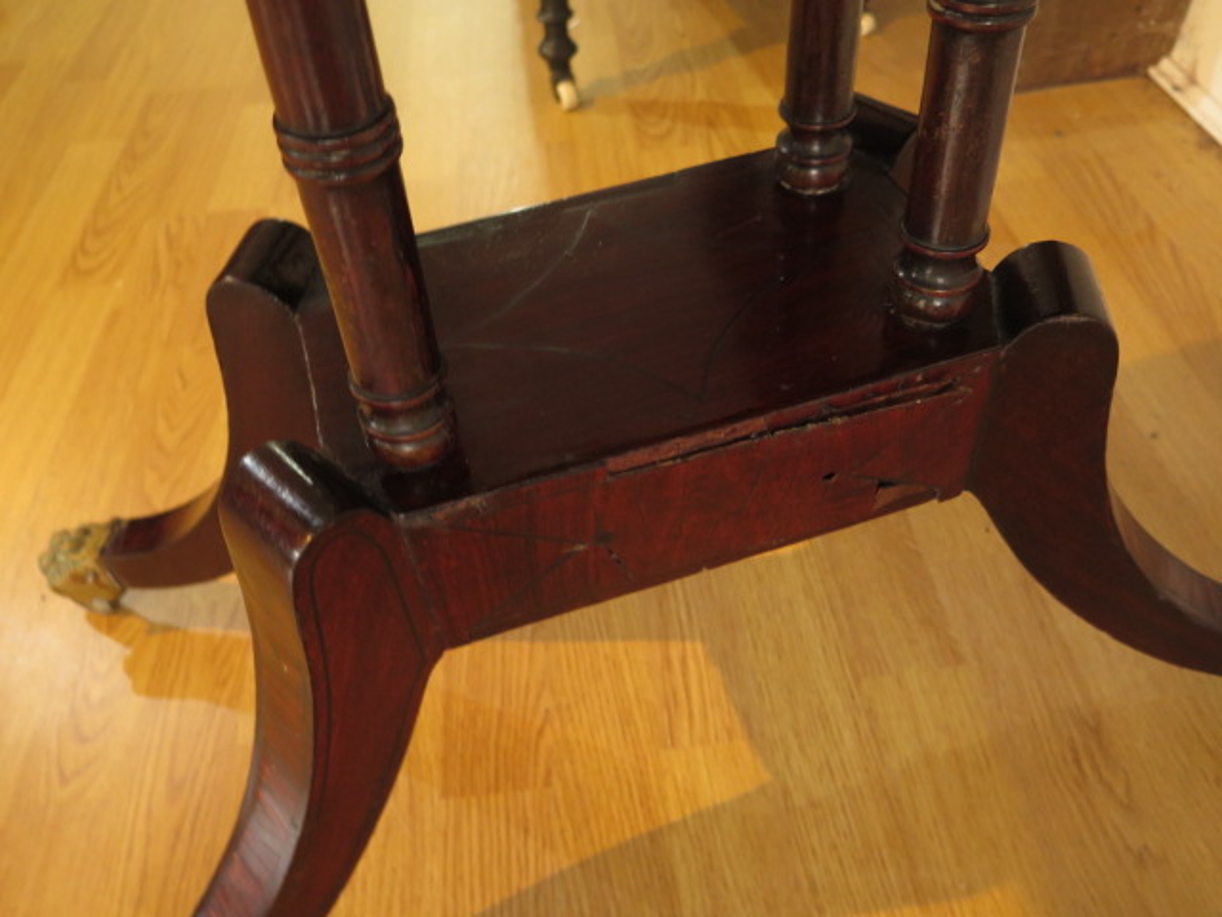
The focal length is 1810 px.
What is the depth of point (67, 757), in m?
0.995
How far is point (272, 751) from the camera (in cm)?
83.3
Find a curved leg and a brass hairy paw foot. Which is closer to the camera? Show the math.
Curved leg: at (1072, 469), depth ≈ 87.1 cm
Brass hairy paw foot: at (83, 568), depth ≈ 103.9 cm
Depths: 87.1 < 103.9
Answer: curved leg
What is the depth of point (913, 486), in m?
0.874
